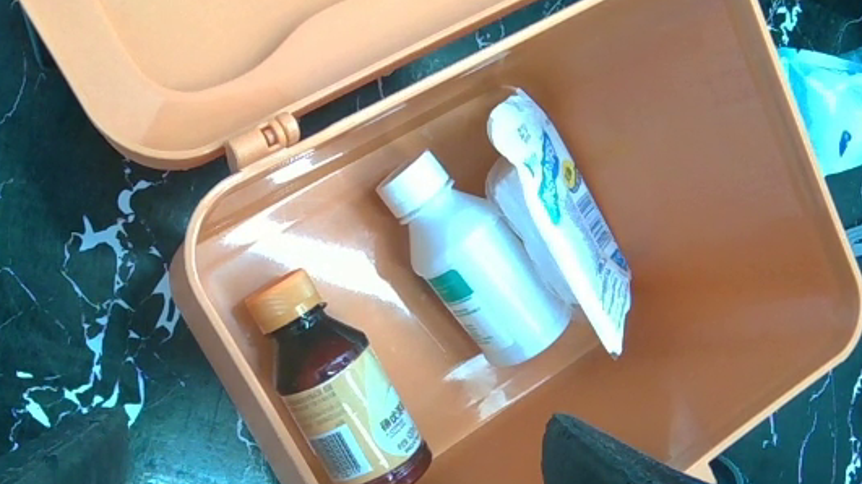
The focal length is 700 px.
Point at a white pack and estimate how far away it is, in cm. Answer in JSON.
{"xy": [539, 190], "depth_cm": 27.9}
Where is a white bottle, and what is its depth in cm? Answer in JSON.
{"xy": [473, 263], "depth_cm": 29.5}
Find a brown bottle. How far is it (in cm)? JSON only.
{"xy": [333, 385], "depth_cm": 27.7}
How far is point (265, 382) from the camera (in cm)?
30.9
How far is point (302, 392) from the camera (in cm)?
27.9
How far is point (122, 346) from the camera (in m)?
0.296
